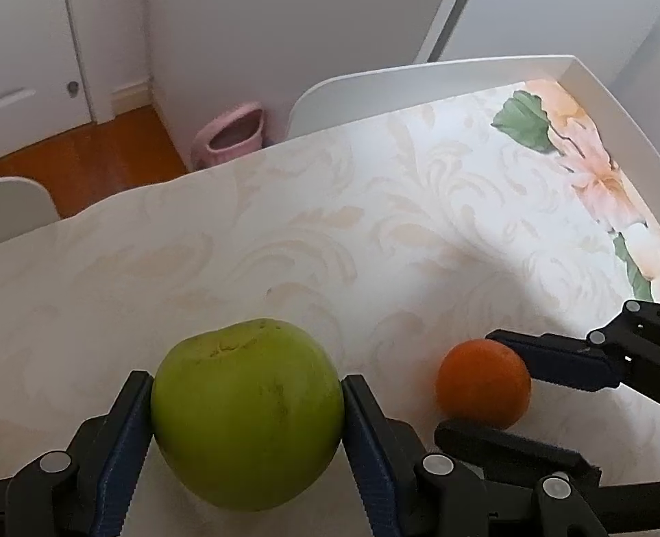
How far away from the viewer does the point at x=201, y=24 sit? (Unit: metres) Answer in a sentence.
The point at x=201, y=24 has a depth from the camera of 0.619 m.
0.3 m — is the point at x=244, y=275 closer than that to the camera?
yes
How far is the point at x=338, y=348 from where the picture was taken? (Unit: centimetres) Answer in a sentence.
The camera is separated from the point at x=338, y=348 by 15.0 cm.
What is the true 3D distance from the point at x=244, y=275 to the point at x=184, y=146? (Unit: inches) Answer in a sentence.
The Euclidean distance from the point at x=244, y=275 to the point at x=184, y=146 measures 36.6 in.
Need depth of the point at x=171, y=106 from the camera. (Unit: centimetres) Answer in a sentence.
The point at x=171, y=106 is at a depth of 93.8 cm.
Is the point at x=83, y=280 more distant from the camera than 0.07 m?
yes
